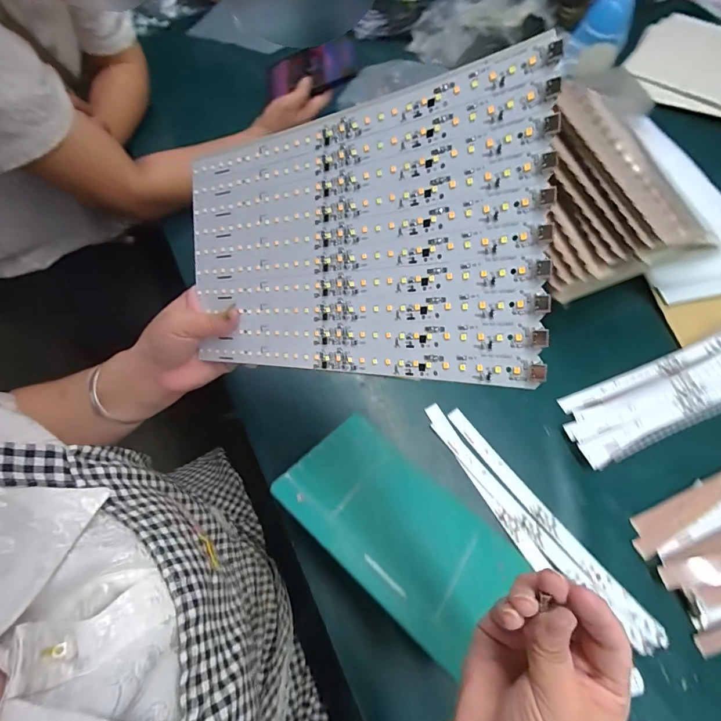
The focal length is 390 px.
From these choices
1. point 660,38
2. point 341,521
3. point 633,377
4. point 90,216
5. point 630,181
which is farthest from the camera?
point 660,38

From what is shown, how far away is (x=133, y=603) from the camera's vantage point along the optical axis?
22.2 centimetres

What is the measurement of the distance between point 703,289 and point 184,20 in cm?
105.8

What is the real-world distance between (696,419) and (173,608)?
0.57 m

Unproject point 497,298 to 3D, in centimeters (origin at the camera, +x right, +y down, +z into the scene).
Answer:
(7.4, -3.3, 20.8)

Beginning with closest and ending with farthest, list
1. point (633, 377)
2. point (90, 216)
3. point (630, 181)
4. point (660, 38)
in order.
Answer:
1. point (633, 377)
2. point (90, 216)
3. point (630, 181)
4. point (660, 38)

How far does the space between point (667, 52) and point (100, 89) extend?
3.387ft

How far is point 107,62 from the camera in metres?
0.58

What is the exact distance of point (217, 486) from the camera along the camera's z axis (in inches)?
20.18

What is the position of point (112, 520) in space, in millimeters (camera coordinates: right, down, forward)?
(-160, 103, 249)

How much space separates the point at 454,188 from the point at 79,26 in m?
0.62

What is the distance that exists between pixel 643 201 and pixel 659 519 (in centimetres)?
52.6

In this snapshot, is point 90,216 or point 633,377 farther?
point 90,216

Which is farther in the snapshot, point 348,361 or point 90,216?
point 90,216

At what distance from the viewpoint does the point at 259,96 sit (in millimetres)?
736

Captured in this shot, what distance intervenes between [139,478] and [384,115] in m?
0.32

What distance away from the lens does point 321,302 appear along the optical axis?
0.28 m

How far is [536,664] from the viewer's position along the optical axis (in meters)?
0.20

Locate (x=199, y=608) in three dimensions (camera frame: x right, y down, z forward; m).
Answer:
(-0.103, 0.160, 0.249)

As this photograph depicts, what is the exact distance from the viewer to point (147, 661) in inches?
8.00

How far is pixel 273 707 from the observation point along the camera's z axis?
0.41m

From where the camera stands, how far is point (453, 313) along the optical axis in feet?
0.73

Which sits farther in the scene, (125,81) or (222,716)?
(125,81)
